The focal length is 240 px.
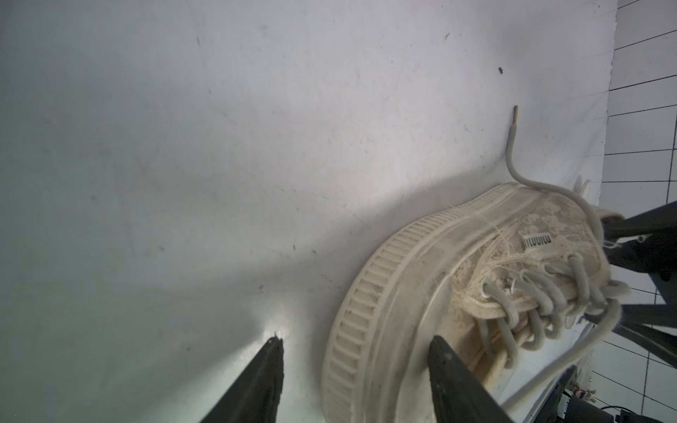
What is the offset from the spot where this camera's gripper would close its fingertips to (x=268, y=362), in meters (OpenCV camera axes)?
(-0.026, -0.003, -0.016)

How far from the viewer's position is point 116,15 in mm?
69

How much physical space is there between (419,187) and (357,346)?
95 mm

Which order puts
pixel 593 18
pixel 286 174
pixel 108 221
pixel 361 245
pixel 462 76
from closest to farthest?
pixel 108 221
pixel 286 174
pixel 361 245
pixel 462 76
pixel 593 18

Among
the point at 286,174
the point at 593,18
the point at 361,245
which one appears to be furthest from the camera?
the point at 593,18

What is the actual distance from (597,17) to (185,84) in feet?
2.030

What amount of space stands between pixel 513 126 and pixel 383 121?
6.65 inches

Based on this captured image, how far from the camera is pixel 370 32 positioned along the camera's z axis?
0.395ft

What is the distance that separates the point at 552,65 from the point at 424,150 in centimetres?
26.6

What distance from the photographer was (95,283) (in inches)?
2.81

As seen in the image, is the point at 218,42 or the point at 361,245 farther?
the point at 361,245

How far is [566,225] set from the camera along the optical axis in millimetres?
155

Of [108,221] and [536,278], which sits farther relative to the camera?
[536,278]

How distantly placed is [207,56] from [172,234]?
5.9 cm

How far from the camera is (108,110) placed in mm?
69

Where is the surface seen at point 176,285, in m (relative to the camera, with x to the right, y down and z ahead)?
(-0.060, 0.025, 0.084)

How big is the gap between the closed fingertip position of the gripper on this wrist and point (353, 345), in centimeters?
1.1

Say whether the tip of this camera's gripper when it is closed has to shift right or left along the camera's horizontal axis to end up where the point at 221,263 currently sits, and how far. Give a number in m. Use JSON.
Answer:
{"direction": "left", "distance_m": 0.048}

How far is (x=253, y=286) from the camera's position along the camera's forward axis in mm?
99

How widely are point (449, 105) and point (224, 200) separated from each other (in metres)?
0.154

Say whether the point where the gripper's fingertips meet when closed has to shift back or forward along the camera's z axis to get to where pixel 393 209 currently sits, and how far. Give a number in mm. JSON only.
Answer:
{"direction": "forward", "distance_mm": 45}

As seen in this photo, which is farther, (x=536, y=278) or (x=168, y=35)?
(x=536, y=278)

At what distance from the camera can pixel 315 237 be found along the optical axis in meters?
0.113

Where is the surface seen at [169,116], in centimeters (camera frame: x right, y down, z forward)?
(-5.8, -2.9, 7.8)

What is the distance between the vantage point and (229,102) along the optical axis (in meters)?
0.087

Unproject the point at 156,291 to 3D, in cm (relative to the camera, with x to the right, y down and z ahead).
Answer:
(-6.4, 2.5, 8.0)

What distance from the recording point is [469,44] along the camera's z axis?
0.173 m
